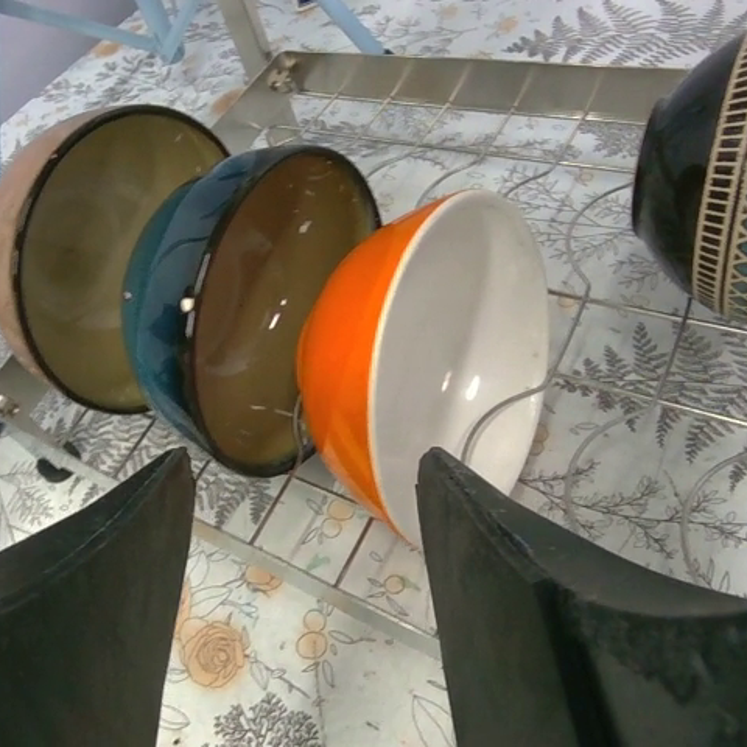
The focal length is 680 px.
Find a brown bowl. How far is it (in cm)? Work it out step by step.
Location: (95, 171)
Opposite edges: (44, 378), (129, 106)
Span in the image = √((129 - 44)² + (378 - 106)²) = 285 px
Physical span ≈ 10.7 cm
Depth = focal length · physical span / span in the image = 680 · 10.7 / 285 = 25.5 cm
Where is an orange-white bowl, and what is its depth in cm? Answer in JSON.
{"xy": [425, 326], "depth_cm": 23.1}
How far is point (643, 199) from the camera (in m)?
0.243
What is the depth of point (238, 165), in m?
0.217
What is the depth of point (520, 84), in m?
0.366
